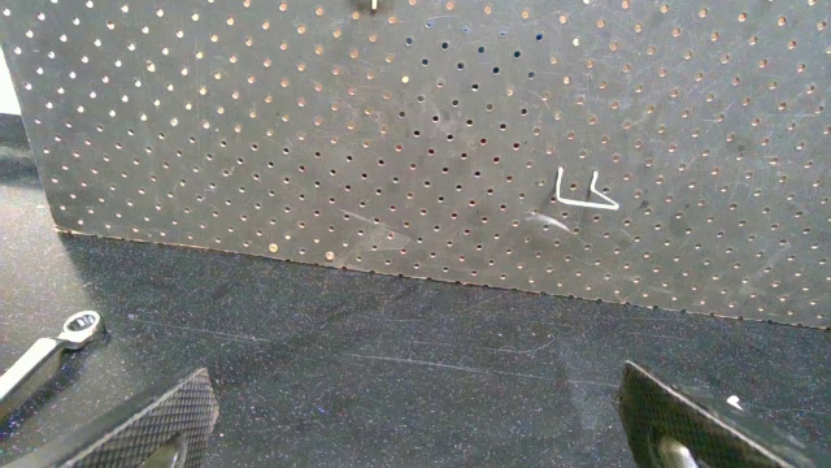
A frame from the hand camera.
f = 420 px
Q: As the camera sees it, on which side, right or left, is the wrench at (82, 325) free to be touched without a sideways swipe also catching the hook at (564, 200)?
A: left
Q: To drag a selection box from the center of the wrench at (82, 325) to the center of the hook at (564, 200) in top-origin pixel coordinates, would the y displacement be positive or negative?
A: negative
Q: After spinning the image a half circle, would the wrench at (82, 325) lie right or left of centre?
A: right
